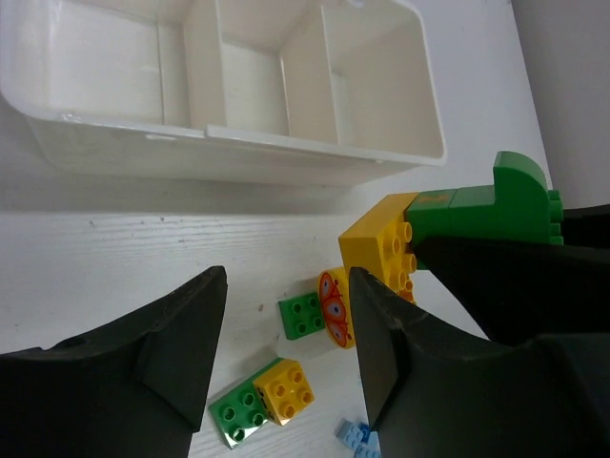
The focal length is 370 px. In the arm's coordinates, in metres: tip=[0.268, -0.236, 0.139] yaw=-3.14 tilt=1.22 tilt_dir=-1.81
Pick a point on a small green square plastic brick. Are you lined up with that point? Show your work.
Small green square plastic brick: pixel (301, 312)
Going straight down, the gripper lands at: (193, 300)
Offset right in the picture ≈ 0.083 m
Offset up in the picture ≈ -0.007 m
Picture right, in the arm's axes = (cos(yaw), sin(yaw)) = (cos(-3.14), sin(-3.14)) = (-1.000, -0.002)
Picture up, in the arm's axes = (-sin(yaw), cos(yaw)) = (0.002, -1.000)
Move = offset right × picture right + offset up × picture up = 0.083 × (-1.000, -0.002) + (-0.007) × (0.002, -1.000) = (-0.083, 0.007) m
New position = tip + move = (0.268, -0.236) + (-0.083, 0.007) = (0.185, -0.229) m
Length of the move = √((-0.083)² + 0.007²) = 0.083 m
Lined up (within 0.02 m)? 0.083 ≥ 0.02, so no
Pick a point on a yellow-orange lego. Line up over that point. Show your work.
Yellow-orange lego: pixel (376, 245)
Going straight down, the gripper lands at: (193, 300)
Offset right in the picture ≈ 0.030 m
Offset up in the picture ≈ 0.012 m
Picture right, in the arm's axes = (cos(yaw), sin(yaw)) = (cos(-3.14), sin(-3.14)) = (-1.000, -0.002)
Picture up, in the arm's axes = (-sin(yaw), cos(yaw)) = (0.002, -1.000)
Move = offset right × picture right + offset up × picture up = 0.030 × (-1.000, -0.002) + 0.012 × (0.002, -1.000) = (-0.030, -0.012) m
New position = tip + move = (0.268, -0.236) + (-0.030, -0.012) = (0.238, -0.248) m
Length of the move = √((-0.030)² + (-0.012)²) = 0.032 m
Lined up to begin with (within 0.02 m)? 0.032 ≥ 0.02, so no
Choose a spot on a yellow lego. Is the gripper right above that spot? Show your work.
Yellow lego: pixel (282, 388)
Going straight down, the gripper lands at: (193, 300)
Offset right in the picture ≈ 0.058 m
Offset up in the picture ≈ -0.059 m
Picture right, in the arm's axes = (cos(yaw), sin(yaw)) = (cos(-3.14), sin(-3.14)) = (-1.000, -0.002)
Picture up, in the arm's axes = (-sin(yaw), cos(yaw)) = (0.002, -1.000)
Move = offset right × picture right + offset up × picture up = 0.058 × (-1.000, -0.002) + (-0.059) × (0.002, -1.000) = (-0.058, 0.059) m
New position = tip + move = (0.268, -0.236) + (-0.058, 0.059) = (0.210, -0.177) m
Length of the move = √((-0.058)² + 0.059²) = 0.083 m
Lined up (within 0.02 m)? 0.083 ≥ 0.02, so no
